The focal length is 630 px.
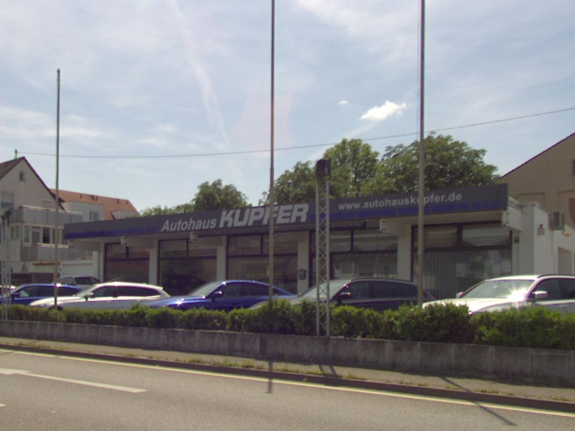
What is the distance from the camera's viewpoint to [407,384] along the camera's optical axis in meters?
8.54

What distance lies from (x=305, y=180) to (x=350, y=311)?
40482mm

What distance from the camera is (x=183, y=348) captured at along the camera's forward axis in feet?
41.2

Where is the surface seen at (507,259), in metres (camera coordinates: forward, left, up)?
(25.57, -8.14, -1.68)

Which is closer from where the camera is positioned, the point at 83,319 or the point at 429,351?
the point at 429,351

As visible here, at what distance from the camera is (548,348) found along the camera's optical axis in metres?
9.05

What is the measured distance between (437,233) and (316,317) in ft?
42.2

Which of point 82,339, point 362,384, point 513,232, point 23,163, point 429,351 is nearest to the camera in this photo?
point 362,384

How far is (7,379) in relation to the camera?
9.06 meters

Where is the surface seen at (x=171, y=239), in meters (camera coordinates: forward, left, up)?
(28.25, 5.30, -1.02)

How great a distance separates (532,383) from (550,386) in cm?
30

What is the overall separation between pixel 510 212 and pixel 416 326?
11.0m

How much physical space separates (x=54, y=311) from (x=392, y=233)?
38.2 ft

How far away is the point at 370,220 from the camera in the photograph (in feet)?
72.0

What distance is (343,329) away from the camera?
1093 cm

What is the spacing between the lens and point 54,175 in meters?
16.5

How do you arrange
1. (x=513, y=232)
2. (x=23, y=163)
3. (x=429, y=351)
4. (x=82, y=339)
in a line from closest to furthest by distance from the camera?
1. (x=429, y=351)
2. (x=82, y=339)
3. (x=513, y=232)
4. (x=23, y=163)

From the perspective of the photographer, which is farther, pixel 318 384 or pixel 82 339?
pixel 82 339

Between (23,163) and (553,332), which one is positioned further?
(23,163)

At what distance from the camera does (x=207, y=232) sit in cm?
2529

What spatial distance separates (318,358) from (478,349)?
2.63 metres

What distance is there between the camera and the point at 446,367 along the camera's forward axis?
9705 millimetres

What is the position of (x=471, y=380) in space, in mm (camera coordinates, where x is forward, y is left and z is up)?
(9081, -2488, -2233)
